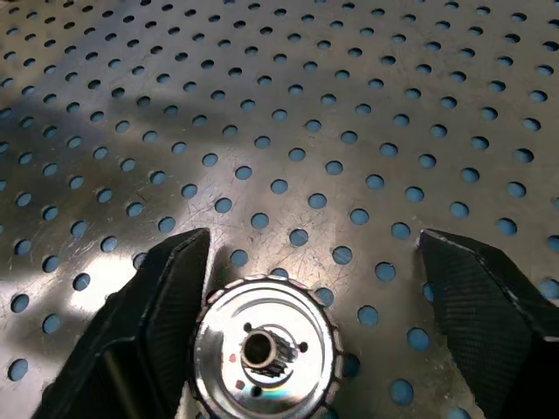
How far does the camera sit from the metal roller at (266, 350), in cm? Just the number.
8.1
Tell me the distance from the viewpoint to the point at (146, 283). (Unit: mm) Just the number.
70
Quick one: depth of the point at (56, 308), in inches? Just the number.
4.4
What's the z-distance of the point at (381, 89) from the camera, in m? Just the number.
0.136
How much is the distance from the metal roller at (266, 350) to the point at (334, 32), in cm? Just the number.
13.8
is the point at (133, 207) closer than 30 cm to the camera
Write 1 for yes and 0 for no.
1
